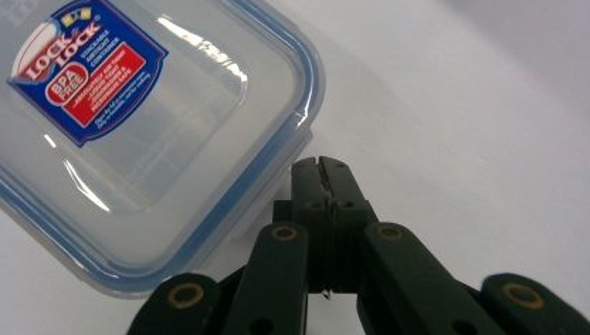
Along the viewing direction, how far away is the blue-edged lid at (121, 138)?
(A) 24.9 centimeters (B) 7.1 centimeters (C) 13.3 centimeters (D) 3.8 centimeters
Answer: (C)
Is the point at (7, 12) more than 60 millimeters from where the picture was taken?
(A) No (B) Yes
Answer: (B)
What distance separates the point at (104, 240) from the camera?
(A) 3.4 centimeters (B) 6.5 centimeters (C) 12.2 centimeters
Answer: (C)
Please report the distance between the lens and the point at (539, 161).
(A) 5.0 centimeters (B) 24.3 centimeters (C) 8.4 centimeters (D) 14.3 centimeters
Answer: (D)
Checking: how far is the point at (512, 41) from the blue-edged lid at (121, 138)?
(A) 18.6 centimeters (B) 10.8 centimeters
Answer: (A)
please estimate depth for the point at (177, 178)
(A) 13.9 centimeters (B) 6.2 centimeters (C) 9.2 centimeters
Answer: (A)
